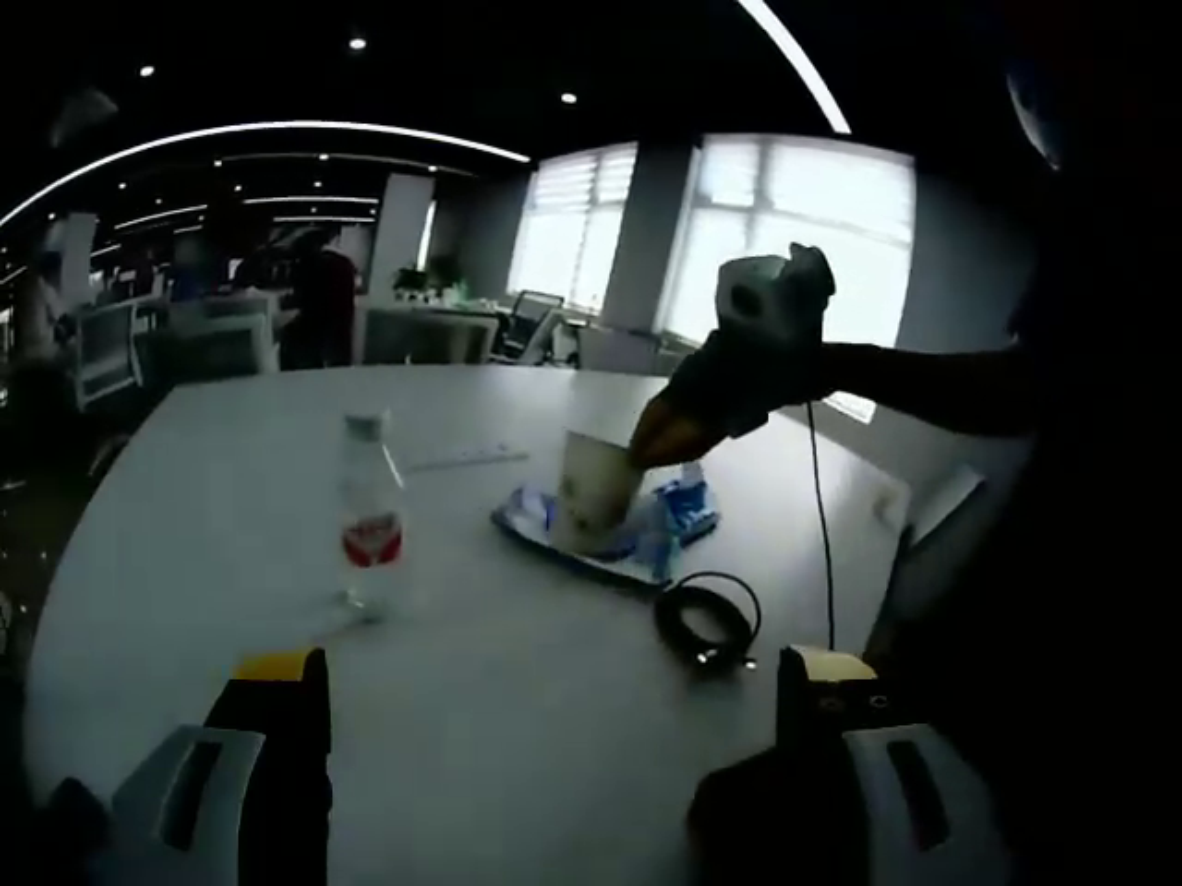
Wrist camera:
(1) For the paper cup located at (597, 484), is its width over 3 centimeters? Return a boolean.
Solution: True
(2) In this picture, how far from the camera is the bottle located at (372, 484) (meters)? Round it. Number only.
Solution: 0.24
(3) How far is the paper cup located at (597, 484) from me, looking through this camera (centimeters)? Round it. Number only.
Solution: 27
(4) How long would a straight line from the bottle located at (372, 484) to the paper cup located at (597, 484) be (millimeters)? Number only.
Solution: 155
